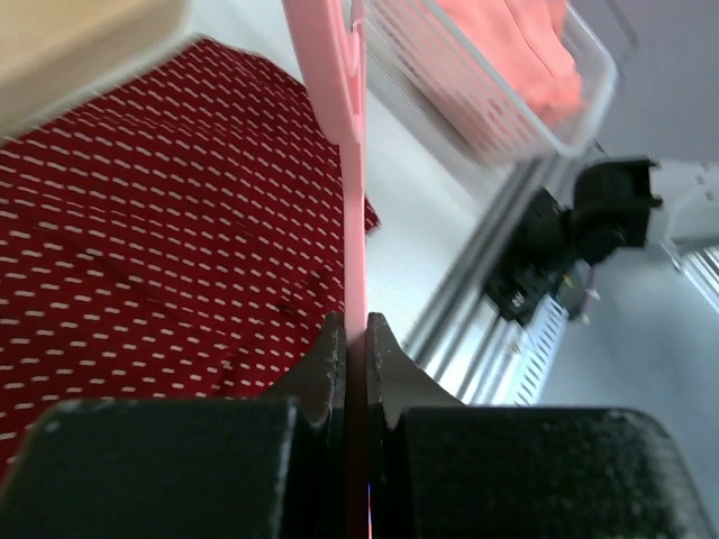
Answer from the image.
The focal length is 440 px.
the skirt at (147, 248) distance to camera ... 0.299 metres
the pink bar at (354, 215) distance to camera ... 0.131 metres
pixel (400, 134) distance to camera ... 0.489 metres
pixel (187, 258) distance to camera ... 0.311 metres
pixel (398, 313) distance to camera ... 0.411 metres
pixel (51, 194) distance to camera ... 0.278 metres
